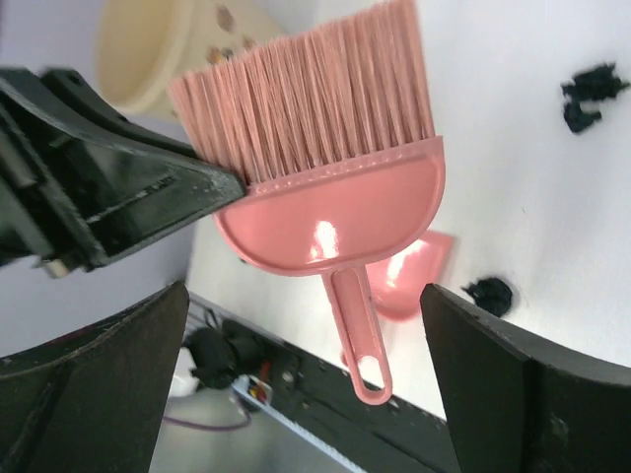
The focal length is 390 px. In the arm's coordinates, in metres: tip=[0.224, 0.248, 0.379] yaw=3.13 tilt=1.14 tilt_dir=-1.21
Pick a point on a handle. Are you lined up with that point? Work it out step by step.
Handle: at (347, 286)
Spot straight below the gripper: (504, 294)
Error right in the picture ~ -0.015 m
Error up in the picture ~ 0.004 m
Picture right, in the arm's axes = (cos(yaw), sin(yaw)) = (cos(3.13), sin(3.13)) = (-1.000, 0.012)
Picture up, in the arm's axes = (-sin(yaw), cos(yaw)) = (-0.012, -1.000)
Move = error right * picture right + error up * picture up = -0.015 * (-1.000, 0.012) + 0.004 * (-0.012, -1.000) = (0.015, -0.004) m
Target = tip + move = (0.224, 0.248) + (0.015, -0.004) = (0.239, 0.244) m
Length of the move = sqrt(0.015**2 + (-0.004)**2) = 0.016 m
Lined up (within 0.02 m)? 0.016 < 0.02, so yes
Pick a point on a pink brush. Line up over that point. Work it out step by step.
Pink brush: at (318, 115)
Spot straight below the gripper: (504, 294)
Error right in the picture ~ -0.007 m
Error up in the picture ~ 0.081 m
Picture right, in the arm's axes = (cos(yaw), sin(yaw)) = (cos(3.13), sin(3.13)) = (-1.000, 0.012)
Picture up, in the arm's axes = (-sin(yaw), cos(yaw)) = (-0.012, -1.000)
Move = error right * picture right + error up * picture up = -0.007 * (-1.000, 0.012) + 0.081 * (-0.012, -1.000) = (0.006, -0.081) m
Target = tip + move = (0.224, 0.248) + (0.006, -0.081) = (0.230, 0.167) m
Length of the move = sqrt(0.006**2 + (-0.081)**2) = 0.081 m
Lined up before the move (within 0.02 m)? 0.081 >= 0.02, so no
